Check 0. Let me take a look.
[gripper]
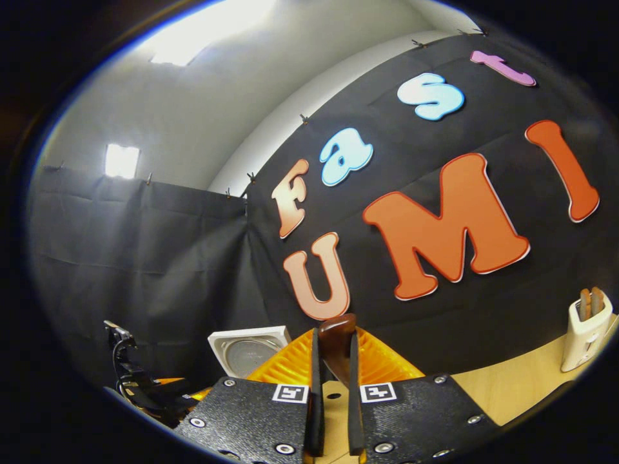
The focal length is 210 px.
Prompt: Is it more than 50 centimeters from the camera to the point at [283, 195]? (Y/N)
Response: Y

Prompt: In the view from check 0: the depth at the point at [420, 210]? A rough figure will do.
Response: About 44 centimeters

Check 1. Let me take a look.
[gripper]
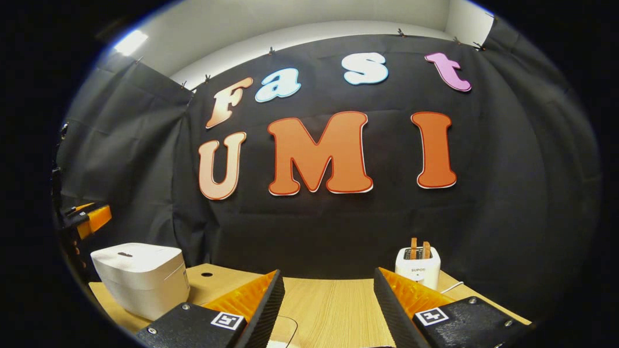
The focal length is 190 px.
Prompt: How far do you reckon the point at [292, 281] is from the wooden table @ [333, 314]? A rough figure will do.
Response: About 27 centimeters

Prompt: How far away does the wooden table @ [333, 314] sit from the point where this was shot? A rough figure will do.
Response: About 34 centimeters

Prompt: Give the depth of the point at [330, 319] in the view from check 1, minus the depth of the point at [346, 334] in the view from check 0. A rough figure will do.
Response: 21 centimeters

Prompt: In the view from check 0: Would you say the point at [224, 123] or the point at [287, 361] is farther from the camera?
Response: The point at [224, 123]

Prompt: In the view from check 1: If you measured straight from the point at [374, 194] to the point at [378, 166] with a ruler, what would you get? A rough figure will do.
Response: About 10 centimeters

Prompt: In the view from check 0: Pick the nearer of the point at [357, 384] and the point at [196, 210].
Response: The point at [357, 384]

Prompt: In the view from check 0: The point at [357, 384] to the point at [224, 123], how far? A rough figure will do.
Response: About 211 centimeters

